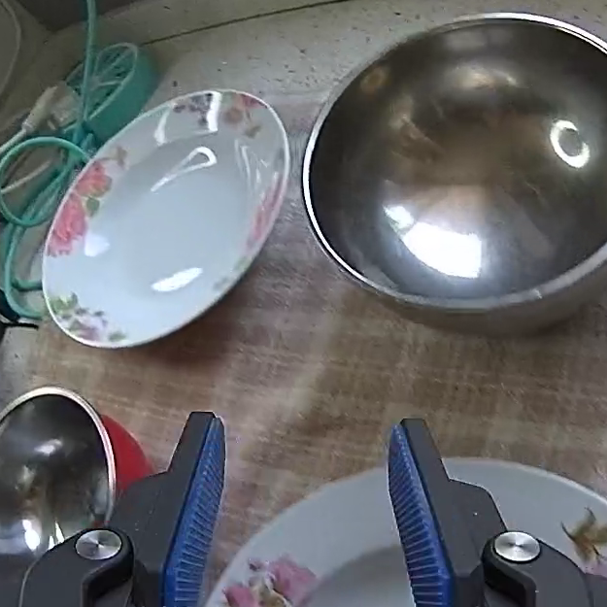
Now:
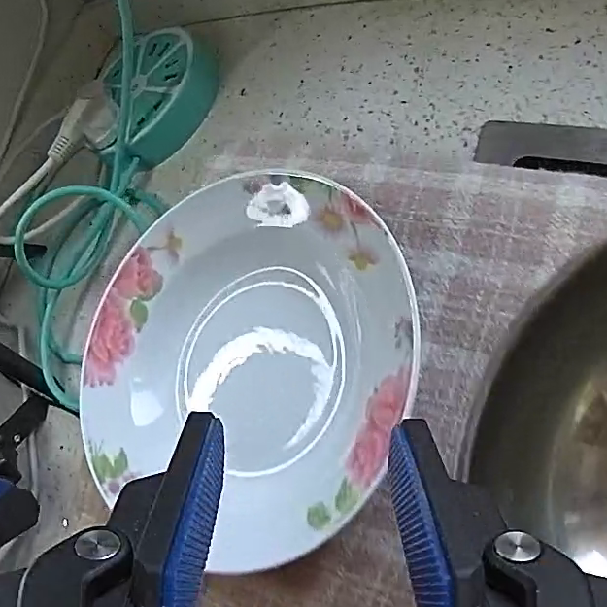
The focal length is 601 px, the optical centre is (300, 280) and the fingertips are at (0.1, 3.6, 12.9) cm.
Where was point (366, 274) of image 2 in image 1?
[256, 137]
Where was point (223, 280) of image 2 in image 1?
[157, 175]
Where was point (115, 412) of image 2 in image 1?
[70, 272]
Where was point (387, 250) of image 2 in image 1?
[269, 116]
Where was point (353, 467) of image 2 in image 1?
[247, 247]
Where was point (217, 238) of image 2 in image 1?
[154, 148]
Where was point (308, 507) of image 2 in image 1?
[213, 284]
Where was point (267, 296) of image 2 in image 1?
[189, 177]
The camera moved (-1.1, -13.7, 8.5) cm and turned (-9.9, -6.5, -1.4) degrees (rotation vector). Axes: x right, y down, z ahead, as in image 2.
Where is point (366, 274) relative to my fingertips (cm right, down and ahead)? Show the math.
Match in image 1: (256, 137)
Lens distortion: small
Without the rotation = (256, 137) rotated by (9.9, 6.5, 1.4) degrees = (329, 21)
Disparity in y = 21 - 274 = -253 px
Pixels from centre = 21 - 280 = -259 px
Depth = (focal length * move down - pixels from centre * move ahead) / disparity = (601 * (-13.7) - (-259) * 8.5) / (-253) = (-8233.7 - (-2201.5)) / (-253) = -6032.2 / (-253) = 23.8 cm
Right of the camera = (x - centre x) * depth / focal length = (366 - 300) * 23.8 / 601 = 2.6 cm
Down from the camera = (y - centre y) * depth / focal length = (274 - 280) * 23.8 / 601 = -0.2 cm
Offset = (right, down, depth) - fingertips = (2.6, -0.2, 23.8) - (0.1, 3.6, 12.9) = (2.5, -3.8, 10.9) cm
Would the fingertips close on that exact spot? no
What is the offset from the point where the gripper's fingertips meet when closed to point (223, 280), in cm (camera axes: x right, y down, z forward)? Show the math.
Match in image 1: (157, 175)
Lens distortion: small
Without the rotation = (157, 175) rotated by (9.9, 6.5, 1.4) degrees = (227, 64)
Disparity in y = 64 - 280 = -216 px
Pixels from centre = 64 - 280 = -216 px
Depth = (focal length * move down - pixels from centre * move ahead) / disparity = (601 * (-13.7) - (-216) * 8.5) / (-216) = (-8233.7 - (-1836)) / (-216) = -6397.7 / (-216) = 29.6 cm
Right of the camera = (x - centre x) * depth / focal length = (223 - 300) * 29.6 / 601 = -3.8 cm
Down from the camera = (y - centre y) * depth / focal length = (280 - 280) * 29.6 / 601 = 0.0 cm
Offset = (right, down, depth) - fingertips = (-3.8, 0.0, 29.6) - (0.1, 3.6, 12.9) = (-3.9, -3.6, 16.7) cm
Would the fingertips close on that exact spot? no
